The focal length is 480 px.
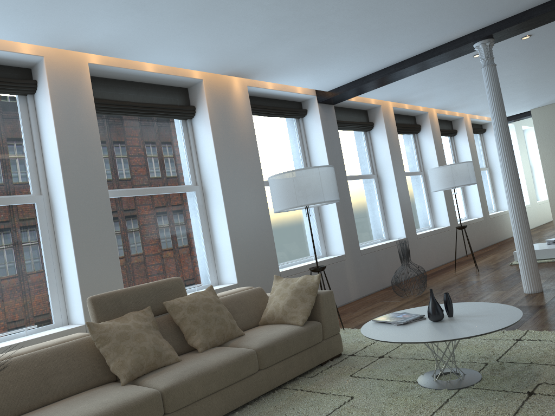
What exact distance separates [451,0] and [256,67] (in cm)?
207

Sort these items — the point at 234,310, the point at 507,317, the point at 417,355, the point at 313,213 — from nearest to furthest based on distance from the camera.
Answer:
the point at 507,317, the point at 417,355, the point at 234,310, the point at 313,213

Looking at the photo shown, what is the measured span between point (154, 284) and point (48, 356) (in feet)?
3.10

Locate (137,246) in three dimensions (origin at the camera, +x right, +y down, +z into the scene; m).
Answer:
(-1.42, 0.39, 4.88)

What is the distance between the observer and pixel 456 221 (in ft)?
32.1

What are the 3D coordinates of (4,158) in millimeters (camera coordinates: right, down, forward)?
(-2351, -426, 4132)

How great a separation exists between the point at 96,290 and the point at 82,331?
361 millimetres

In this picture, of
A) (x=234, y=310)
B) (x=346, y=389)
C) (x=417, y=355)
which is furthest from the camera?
(x=234, y=310)

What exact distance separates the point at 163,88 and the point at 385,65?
2.77 meters

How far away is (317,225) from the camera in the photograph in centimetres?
703

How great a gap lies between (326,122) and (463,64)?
203 cm

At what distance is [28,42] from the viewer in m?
3.84

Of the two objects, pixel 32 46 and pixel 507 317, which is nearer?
pixel 507 317

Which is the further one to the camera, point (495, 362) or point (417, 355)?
point (417, 355)

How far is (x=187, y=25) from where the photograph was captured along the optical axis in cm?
403

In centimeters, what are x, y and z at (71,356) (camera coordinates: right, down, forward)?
(-132, 95, 307)

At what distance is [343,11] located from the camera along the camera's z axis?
169 inches

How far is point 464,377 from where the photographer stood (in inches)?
122

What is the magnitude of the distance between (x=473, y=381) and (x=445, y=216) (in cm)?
699

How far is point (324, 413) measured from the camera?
116 inches

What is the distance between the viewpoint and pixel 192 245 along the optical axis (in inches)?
211

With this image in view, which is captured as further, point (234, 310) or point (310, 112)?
point (310, 112)

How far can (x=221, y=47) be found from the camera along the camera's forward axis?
4623mm
